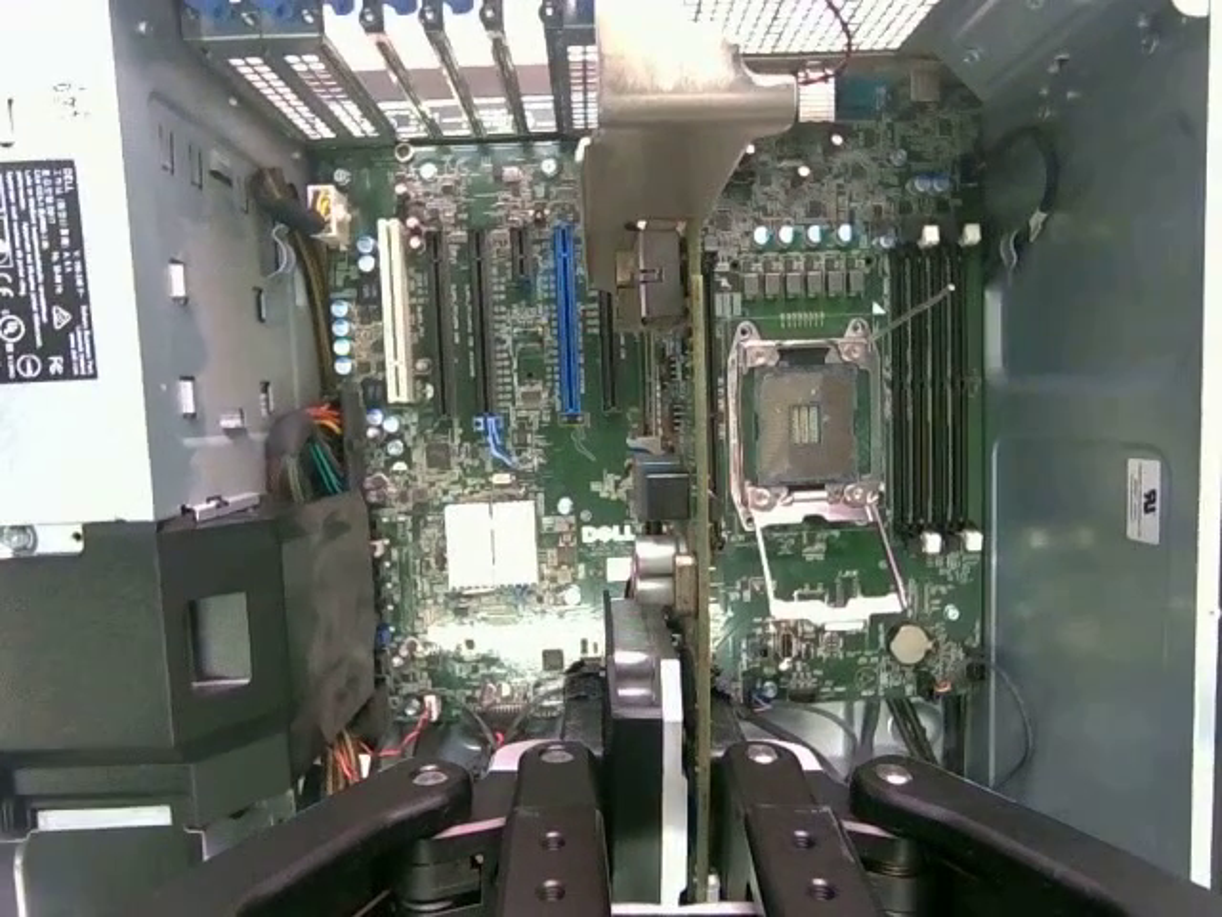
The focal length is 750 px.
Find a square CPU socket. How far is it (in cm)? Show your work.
Pixel: (804, 402)
Edges: (804, 366), (806, 486)
Size in pixels = √((806 - 804)² + (486 - 366)²) = 120 px
Actual size ≈ 5.9 cm
Depth = focal length · actual size / size in pixels = 750 · 5.9 / 120 = 36.9 cm
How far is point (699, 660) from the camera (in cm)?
12.0
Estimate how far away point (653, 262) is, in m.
0.124
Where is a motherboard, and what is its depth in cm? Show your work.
Pixel: (520, 415)
Edges: (364, 419), (978, 384)
Size in pixels = √((978 - 364)² + (419 - 384)²) = 615 px
Actual size ≈ 30.3 cm
Depth = focal length · actual size / size in pixels = 750 · 30.3 / 615 = 37.0 cm
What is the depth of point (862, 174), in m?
0.366
